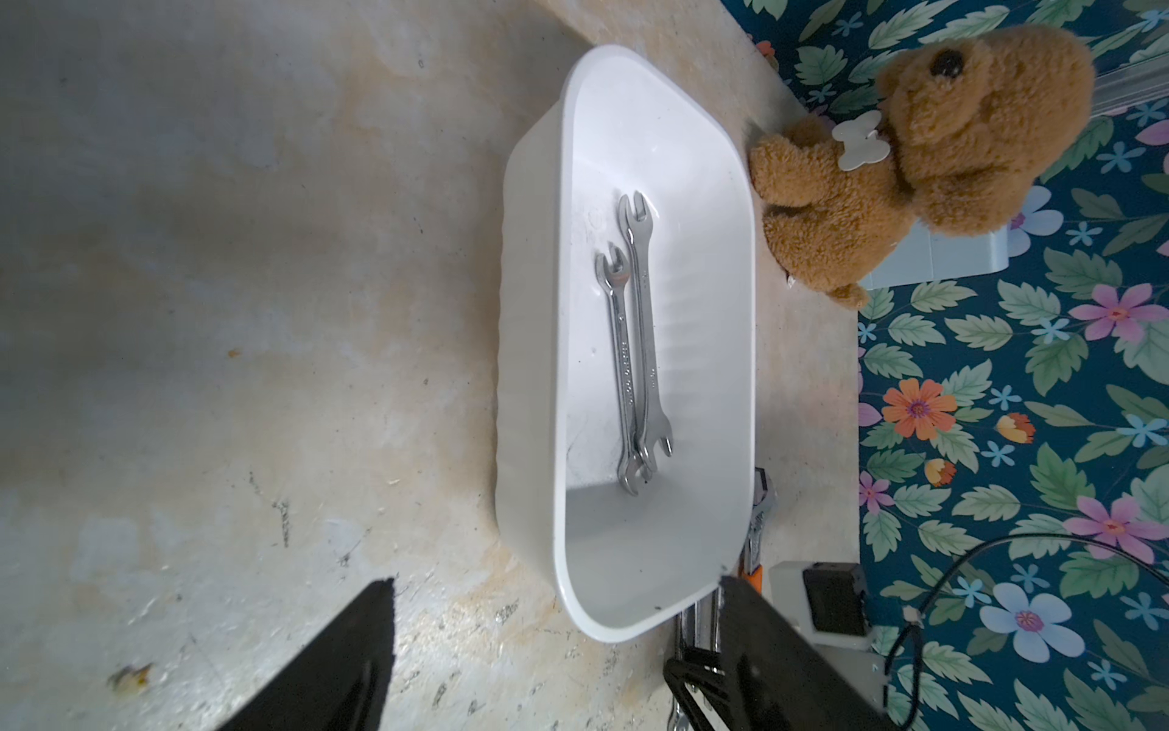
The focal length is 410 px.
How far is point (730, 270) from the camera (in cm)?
25.1
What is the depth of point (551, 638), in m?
0.23
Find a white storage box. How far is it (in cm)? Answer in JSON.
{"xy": [631, 557], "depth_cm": 22.8}
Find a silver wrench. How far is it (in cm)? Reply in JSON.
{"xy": [635, 222], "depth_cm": 26.8}
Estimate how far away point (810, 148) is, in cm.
38.3
